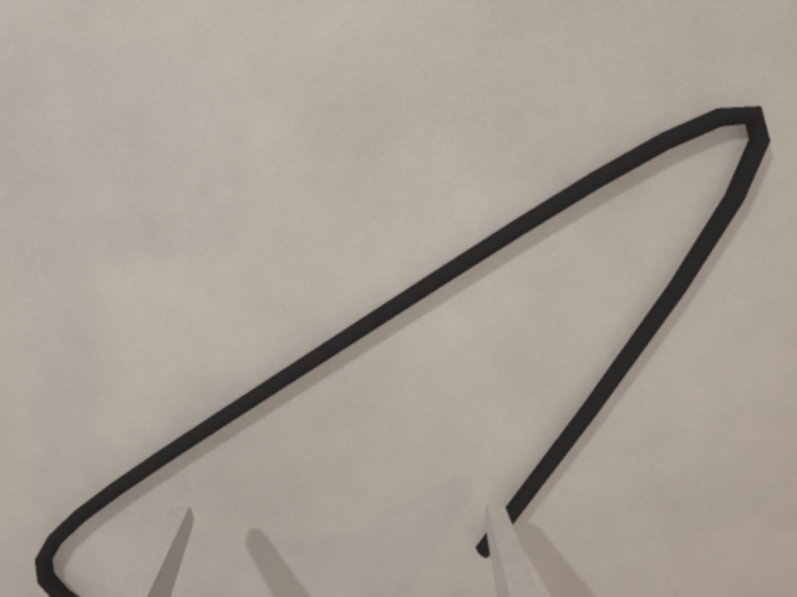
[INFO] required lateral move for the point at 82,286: left
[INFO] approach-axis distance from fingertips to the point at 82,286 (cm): 3.0
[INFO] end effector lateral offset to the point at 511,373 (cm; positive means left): -4.3
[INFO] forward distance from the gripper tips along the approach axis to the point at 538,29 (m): 0.043
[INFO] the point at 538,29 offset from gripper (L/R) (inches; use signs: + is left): -1.8
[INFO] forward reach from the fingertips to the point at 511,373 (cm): 2.0
